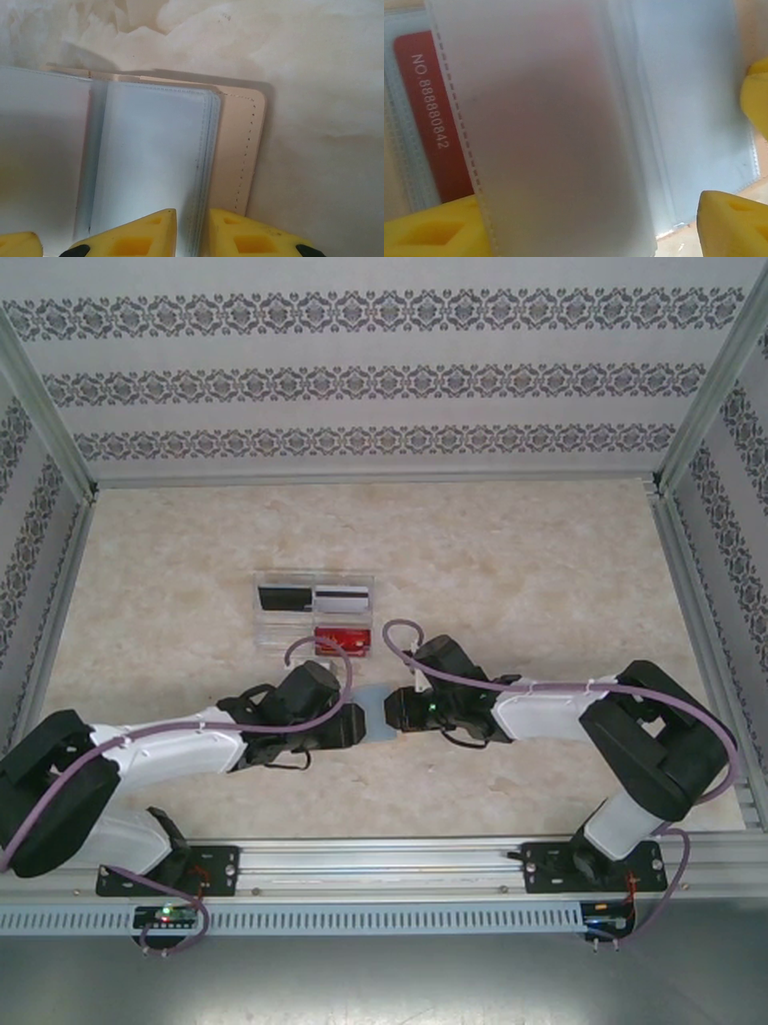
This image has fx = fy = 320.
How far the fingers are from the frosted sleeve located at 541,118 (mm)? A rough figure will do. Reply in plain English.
The distance from the fingertips to the frosted sleeve located at 541,118 is 37 millimeters.

